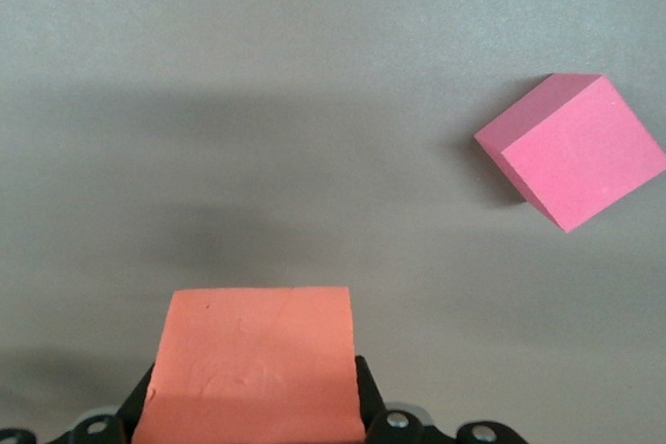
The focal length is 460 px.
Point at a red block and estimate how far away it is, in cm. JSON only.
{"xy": [574, 149], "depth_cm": 23.2}
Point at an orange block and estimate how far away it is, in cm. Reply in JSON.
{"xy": [253, 377], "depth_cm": 13.3}
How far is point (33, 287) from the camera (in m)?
0.379
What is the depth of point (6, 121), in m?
0.337
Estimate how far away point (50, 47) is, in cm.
31.6
